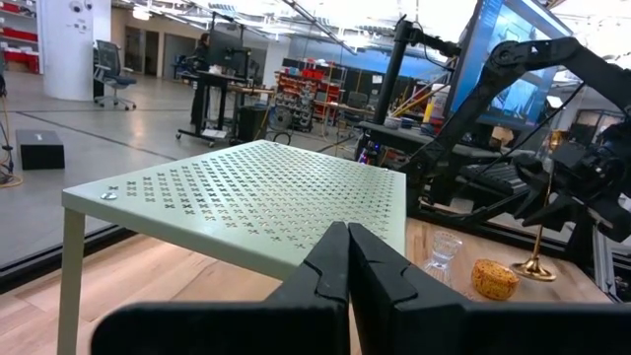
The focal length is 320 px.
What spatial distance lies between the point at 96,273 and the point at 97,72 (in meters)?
4.891

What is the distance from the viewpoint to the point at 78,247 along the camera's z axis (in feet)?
0.754

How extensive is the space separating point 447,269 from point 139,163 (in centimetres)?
297.5

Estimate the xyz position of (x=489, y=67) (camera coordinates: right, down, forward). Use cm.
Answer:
(32.8, -21.8, 60.6)

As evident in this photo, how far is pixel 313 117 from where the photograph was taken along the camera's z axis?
4.282 m

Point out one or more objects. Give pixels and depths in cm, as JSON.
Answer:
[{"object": "slender gold candlestick", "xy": [533, 267], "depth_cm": 60.4}]

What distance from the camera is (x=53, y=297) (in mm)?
338

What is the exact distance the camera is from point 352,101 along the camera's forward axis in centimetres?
409.8

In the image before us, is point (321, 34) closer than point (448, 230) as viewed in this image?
No

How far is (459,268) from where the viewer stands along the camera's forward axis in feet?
1.905

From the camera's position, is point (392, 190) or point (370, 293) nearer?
point (370, 293)

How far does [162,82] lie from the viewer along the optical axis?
15.979 ft

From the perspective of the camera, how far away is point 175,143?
339.0 centimetres

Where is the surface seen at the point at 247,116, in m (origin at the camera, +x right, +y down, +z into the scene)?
(-0.791, -0.728, 3.598)

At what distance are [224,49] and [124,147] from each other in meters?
1.498

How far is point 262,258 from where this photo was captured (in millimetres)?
178

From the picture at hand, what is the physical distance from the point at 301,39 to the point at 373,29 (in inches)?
37.83

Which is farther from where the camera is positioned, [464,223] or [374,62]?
[374,62]
